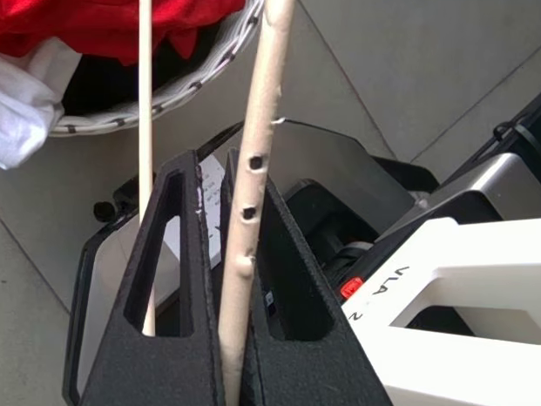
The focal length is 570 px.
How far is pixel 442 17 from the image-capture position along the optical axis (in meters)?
1.141

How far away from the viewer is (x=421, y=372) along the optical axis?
32.2 cm

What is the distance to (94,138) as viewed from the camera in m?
0.789

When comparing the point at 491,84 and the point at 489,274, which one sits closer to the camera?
the point at 489,274

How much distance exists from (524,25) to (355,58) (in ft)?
1.399

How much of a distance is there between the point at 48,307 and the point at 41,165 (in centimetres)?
20.2

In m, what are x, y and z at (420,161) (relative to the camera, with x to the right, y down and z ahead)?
(0.265, -0.076, 1.112)

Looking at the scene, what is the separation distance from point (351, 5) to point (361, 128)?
0.712 ft

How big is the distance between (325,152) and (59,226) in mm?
379

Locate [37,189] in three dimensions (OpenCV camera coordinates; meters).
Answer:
(-0.327, -0.019, 0.750)

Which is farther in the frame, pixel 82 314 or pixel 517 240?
pixel 82 314

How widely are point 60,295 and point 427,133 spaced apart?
0.725m

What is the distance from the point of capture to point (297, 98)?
3.213 ft

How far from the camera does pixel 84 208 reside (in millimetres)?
785

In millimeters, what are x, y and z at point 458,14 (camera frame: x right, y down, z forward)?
(349, -361, 1161)

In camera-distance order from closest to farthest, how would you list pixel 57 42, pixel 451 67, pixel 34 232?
pixel 57 42
pixel 34 232
pixel 451 67

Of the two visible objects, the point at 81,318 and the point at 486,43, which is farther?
the point at 486,43

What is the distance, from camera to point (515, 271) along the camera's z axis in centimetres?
37.5

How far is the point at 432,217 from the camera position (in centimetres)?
51.7

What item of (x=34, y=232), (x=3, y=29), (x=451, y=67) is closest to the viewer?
(x=3, y=29)

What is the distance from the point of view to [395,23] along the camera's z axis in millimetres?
1083

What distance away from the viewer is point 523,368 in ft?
0.943

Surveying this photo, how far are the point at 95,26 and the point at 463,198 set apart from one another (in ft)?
1.096
